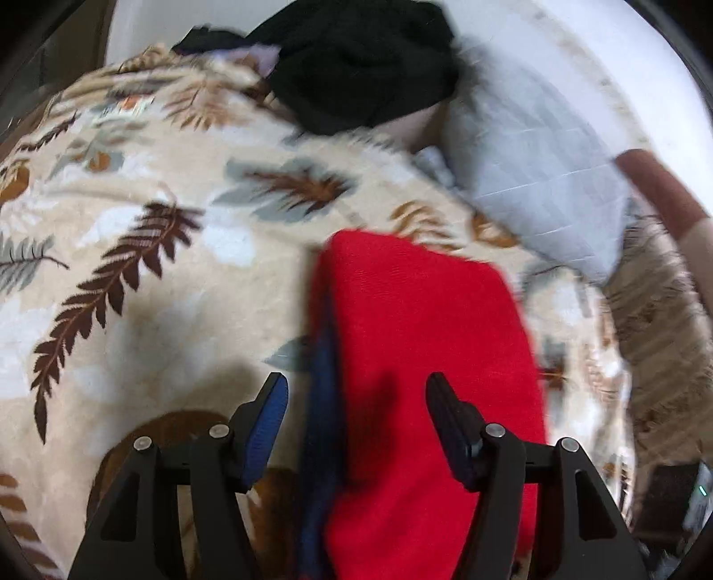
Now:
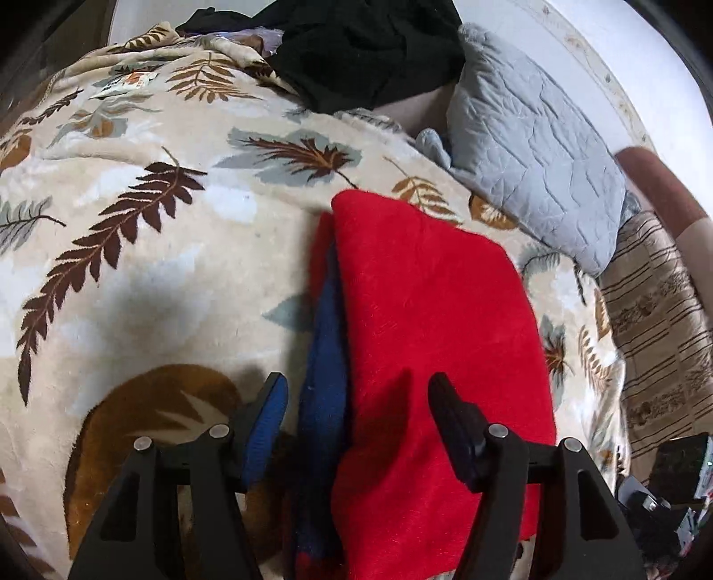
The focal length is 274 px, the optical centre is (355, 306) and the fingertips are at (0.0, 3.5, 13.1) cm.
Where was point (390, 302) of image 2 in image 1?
[386, 336]
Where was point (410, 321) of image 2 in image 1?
[406, 354]
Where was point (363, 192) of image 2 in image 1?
[358, 231]
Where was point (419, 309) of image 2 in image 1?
[416, 340]
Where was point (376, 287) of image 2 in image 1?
[372, 322]
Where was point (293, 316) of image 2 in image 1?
[294, 360]
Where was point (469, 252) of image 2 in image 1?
[467, 279]
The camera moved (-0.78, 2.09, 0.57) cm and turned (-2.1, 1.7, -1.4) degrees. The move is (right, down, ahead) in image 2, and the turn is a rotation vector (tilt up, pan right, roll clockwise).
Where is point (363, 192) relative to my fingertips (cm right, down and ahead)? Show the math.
Match in image 1: (358, 231)
Lens distortion: too large to triangulate
Depth by eye ≈ 18.1 cm
Right of the camera ≈ 0.6 cm
Down from the camera ≈ -8.0 cm
Offset = (right, down, depth) − fingertips = (0.6, -8.0, 18.1) − (0.0, 3.5, 13.1) = (0.6, -11.5, 5.0) cm
Is that point where the fingertips would close? no
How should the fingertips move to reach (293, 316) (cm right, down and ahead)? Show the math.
Match in image 1: (294, 360)
Lens distortion: small
Without the rotation = (294, 360) rotated by (2.1, -1.7, 1.4) degrees = (285, 348)
Disparity in y = 348 − 316 = 32 px
Pixels from centre = 348 − 306 = 42 px
Depth = (focal length × move down − pixels from centre × move ahead) / disparity = (274 × 2.09 − 42 × 0.57) / 32 = (572.66 − 23.94) / 32 = 548.72 / 32 = 17.1 cm
Right of the camera = (x − centre x) × depth / focal length = (293 − 355) × 17.1 / 274 = -3.9 cm
Down from the camera = (y − centre y) × depth / focal length = (316 − 306) × 17.1 / 274 = 0.6 cm
Offset = (right, down, depth) − fingertips = (-3.9, 0.6, 17.1) − (0.0, 3.5, 13.1) = (-3.9, -2.9, 4.0) cm
Is that point where the fingertips would close? no
